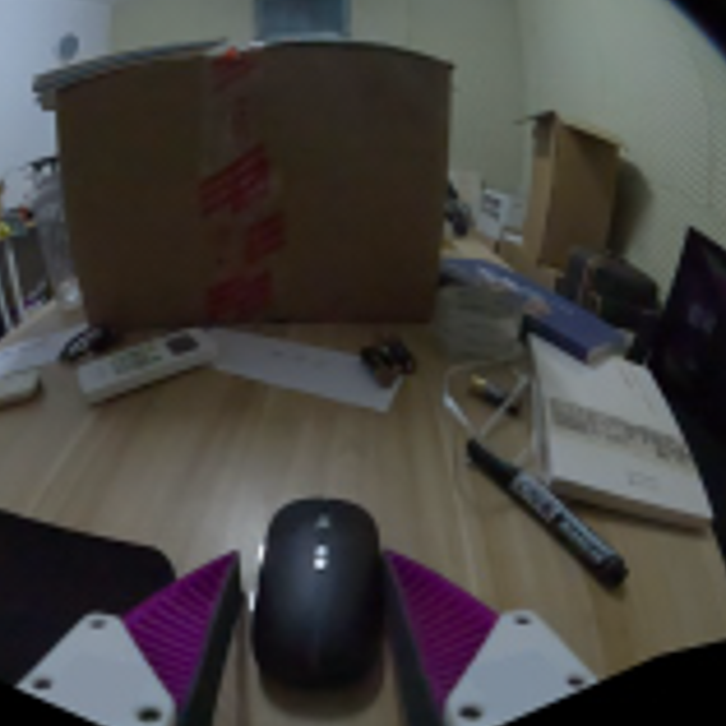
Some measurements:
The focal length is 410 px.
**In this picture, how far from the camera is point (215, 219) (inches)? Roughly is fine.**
14 inches

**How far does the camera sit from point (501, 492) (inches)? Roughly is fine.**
10 inches

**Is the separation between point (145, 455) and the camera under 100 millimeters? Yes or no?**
No

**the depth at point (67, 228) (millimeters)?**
333 millimeters

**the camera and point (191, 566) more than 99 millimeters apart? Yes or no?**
Yes

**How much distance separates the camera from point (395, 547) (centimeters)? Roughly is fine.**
21 centimeters

